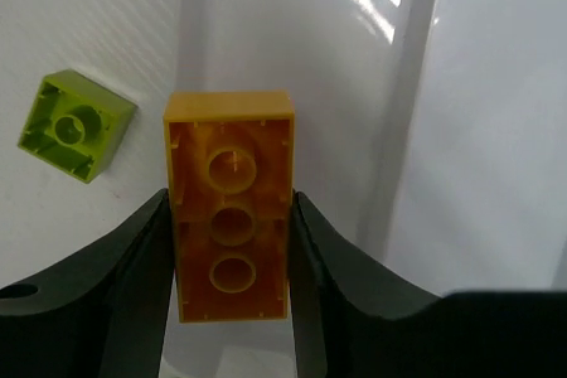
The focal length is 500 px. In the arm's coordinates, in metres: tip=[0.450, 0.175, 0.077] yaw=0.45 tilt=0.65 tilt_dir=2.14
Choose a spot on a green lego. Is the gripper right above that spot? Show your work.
Green lego: at (76, 124)
Spot straight below the gripper: (234, 202)
Gap right in the picture ≈ -0.069 m
Gap up in the picture ≈ 0.014 m
Picture right, in the arm's axes = (cos(yaw), sin(yaw)) = (cos(0.45), sin(0.45)) = (0.900, 0.435)
Picture up, in the arm's axes = (-sin(yaw), cos(yaw)) = (-0.435, 0.900)
Move = gap right × picture right + gap up × picture up = -0.069 × (0.900, 0.435) + 0.014 × (-0.435, 0.900) = (-0.068, -0.017) m
Goal = tip + move = (0.450, 0.175) + (-0.068, -0.017) = (0.382, 0.158) m
Length of the move = √((-0.068)² + (-0.017)²) = 0.070 m
Lined up (within 0.02 m)? 0.070 ≥ 0.02, so no
